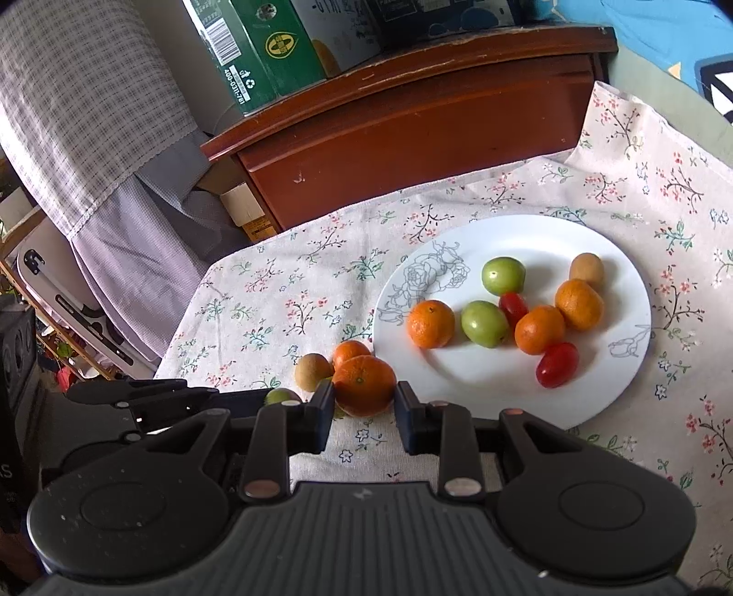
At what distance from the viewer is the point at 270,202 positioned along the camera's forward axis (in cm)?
42.2

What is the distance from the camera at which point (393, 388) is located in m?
0.141

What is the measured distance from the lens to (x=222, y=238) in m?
0.609

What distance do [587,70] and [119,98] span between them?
707mm

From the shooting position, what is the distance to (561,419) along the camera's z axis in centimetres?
15.5

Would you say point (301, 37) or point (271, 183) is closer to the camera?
point (301, 37)

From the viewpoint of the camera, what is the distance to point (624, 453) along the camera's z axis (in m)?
0.134

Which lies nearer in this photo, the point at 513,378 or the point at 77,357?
the point at 513,378

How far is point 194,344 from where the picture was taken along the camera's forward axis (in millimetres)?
371

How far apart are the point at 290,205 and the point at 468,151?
23.2 cm

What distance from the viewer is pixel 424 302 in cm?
23.0

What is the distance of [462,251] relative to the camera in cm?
28.6

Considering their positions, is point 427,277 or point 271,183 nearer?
point 427,277

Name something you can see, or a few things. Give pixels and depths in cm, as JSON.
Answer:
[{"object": "tangerine", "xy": [364, 384], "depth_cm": 13.8}, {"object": "white plate", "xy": [527, 239], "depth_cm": 26.5}]

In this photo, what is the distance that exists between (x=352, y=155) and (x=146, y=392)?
12.59 inches

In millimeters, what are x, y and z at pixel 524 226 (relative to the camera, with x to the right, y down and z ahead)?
(144, -72, 271)

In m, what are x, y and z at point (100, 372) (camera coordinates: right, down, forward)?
(-0.713, 0.173, 0.716)

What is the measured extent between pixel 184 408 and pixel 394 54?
39.0 centimetres
